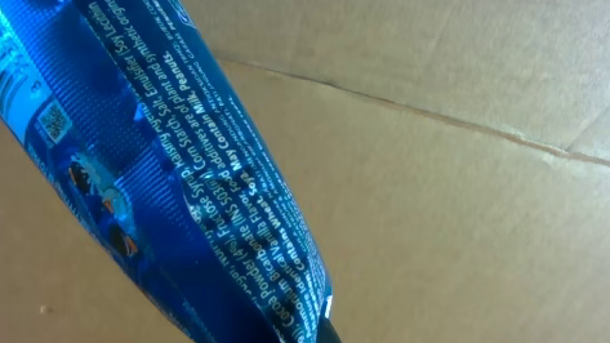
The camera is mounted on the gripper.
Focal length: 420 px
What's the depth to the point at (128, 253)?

About 3.0 inches

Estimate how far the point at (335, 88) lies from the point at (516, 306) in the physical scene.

About 10.2 inches

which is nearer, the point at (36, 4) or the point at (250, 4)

The point at (36, 4)

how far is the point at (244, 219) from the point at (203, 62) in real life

About 1.3 inches

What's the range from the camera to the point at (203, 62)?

About 3.3 inches

